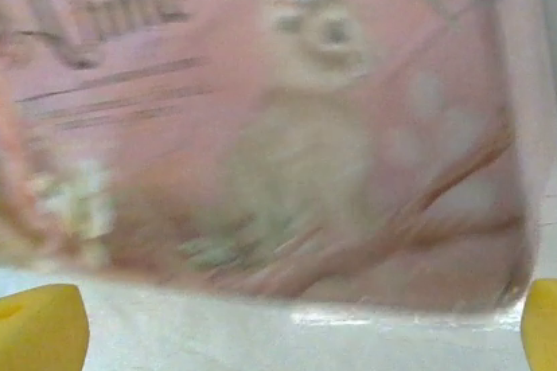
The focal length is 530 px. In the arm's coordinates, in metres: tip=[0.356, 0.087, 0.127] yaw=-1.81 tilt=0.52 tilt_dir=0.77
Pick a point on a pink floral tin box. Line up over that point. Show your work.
Pink floral tin box: at (209, 40)
Going straight down, the gripper lands at: (362, 239)
Error right in the image ≈ -0.039 m
Error up in the image ≈ 0.045 m
Image right, in the arm's axes = (cos(yaw), sin(yaw)) = (cos(-1.81), sin(-1.81)) = (-0.237, -0.972)
Image up, in the arm's axes = (-sin(yaw), cos(yaw)) = (0.972, -0.237)
Move = error right × image right + error up × image up = -0.039 × (-0.237, -0.972) + 0.045 × (0.972, -0.237) = (0.053, 0.027) m
Goal = tip + move = (0.356, 0.087) + (0.053, 0.027) = (0.409, 0.114) m
Length of the move = √(0.053² + 0.027²) = 0.059 m
Lined up before moving (within 0.02 m)? 0.059 ≥ 0.02, so no
